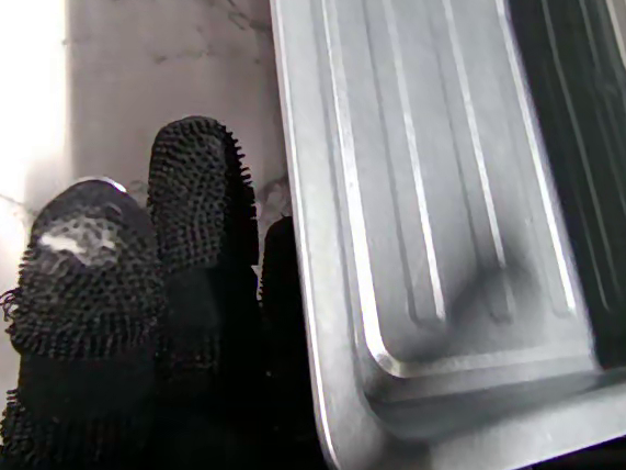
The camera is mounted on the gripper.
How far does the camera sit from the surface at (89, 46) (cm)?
Approximately 17.5 centimeters.
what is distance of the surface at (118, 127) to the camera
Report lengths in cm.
Approximately 17.5 centimeters.
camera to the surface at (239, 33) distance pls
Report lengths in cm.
Around 21.5 centimeters.
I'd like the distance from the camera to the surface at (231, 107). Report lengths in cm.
That's 20.4 centimeters.
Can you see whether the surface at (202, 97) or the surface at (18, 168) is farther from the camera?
It's the surface at (202, 97).
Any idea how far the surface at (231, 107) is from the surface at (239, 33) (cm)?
Looks like 3.1 centimeters.
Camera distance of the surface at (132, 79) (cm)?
Approximately 18.1 centimeters.
